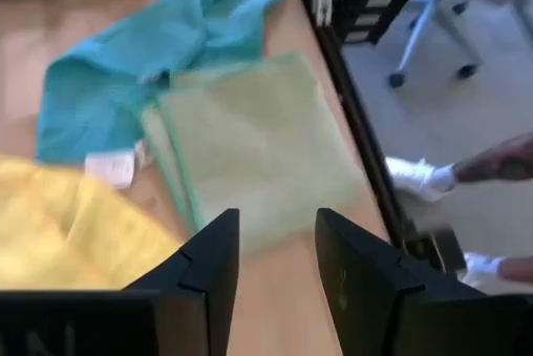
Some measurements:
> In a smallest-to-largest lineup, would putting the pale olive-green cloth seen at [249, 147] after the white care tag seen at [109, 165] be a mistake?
no
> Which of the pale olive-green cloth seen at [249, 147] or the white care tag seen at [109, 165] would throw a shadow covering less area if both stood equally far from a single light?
the white care tag
